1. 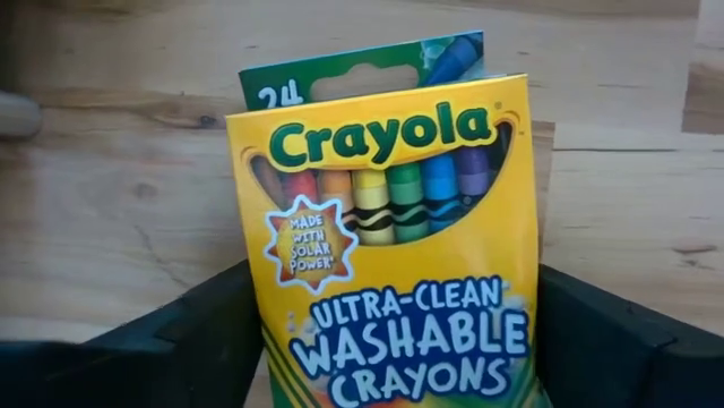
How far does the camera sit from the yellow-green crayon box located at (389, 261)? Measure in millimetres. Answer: Its depth is about 80 mm.
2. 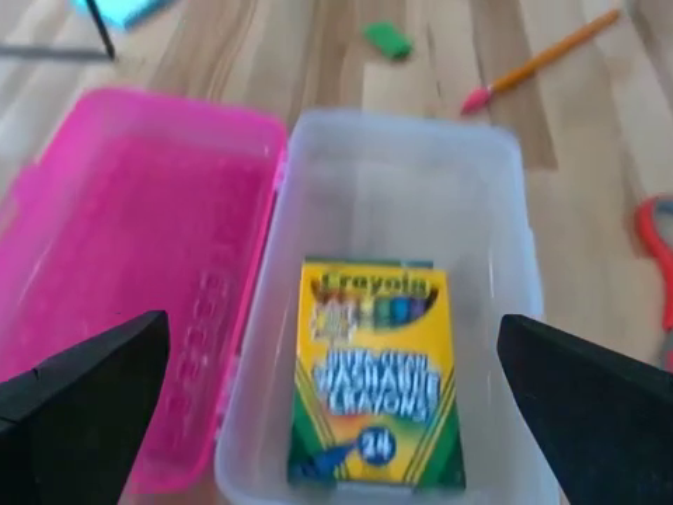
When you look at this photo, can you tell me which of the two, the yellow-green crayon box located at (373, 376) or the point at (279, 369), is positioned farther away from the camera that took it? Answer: Probably the point at (279, 369).
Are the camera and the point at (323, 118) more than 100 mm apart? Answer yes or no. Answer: yes
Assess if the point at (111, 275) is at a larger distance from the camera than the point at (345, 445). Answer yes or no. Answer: yes
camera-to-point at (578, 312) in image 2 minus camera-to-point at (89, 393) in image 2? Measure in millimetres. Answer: Roughly 182 mm farther from the camera.
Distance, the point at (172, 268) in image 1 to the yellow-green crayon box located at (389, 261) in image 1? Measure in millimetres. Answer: Estimated: 81 mm.
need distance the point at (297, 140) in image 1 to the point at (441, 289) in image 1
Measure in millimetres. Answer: 45 mm or so.
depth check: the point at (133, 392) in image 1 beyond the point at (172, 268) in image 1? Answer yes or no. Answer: no
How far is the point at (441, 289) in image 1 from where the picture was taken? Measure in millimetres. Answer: 80 mm from the camera.
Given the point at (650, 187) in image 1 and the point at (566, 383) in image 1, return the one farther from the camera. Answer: The point at (650, 187) in image 1.
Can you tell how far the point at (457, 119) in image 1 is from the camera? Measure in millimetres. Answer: About 77 mm from the camera.
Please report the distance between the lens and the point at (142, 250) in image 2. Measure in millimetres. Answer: About 256 mm.
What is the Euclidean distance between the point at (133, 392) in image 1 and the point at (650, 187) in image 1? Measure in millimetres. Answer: I'd say 151 mm.
